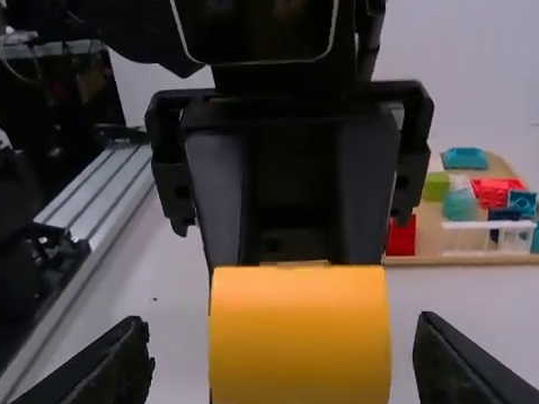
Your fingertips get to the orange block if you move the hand 0.3 centimeters right, 1.7 centimeters up and 1.2 centimeters back.
